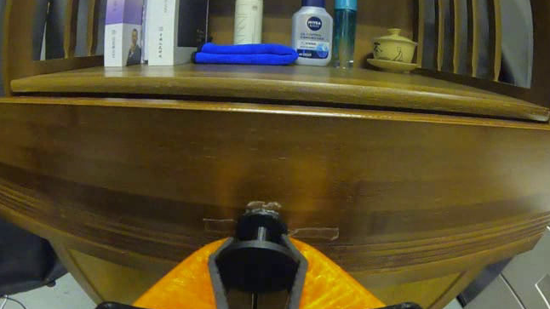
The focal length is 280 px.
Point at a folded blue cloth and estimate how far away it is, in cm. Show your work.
Location: (245, 54)
Opposite edges: (195, 54), (297, 54)
Size in the image = 297 - 195 = 102 px
Actual size ≈ 13.6 cm
Depth = focal length · actual size / size in the image = 280 · 13.6 / 102 = 37.3 cm
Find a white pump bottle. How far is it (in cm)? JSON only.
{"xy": [249, 2], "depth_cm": 38.5}
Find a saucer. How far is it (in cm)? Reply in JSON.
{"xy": [393, 65], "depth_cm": 39.8}
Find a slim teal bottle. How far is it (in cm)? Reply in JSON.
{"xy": [345, 29], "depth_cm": 39.5}
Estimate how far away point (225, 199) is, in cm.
14.9
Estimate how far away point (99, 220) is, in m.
0.165
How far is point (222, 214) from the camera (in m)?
0.152
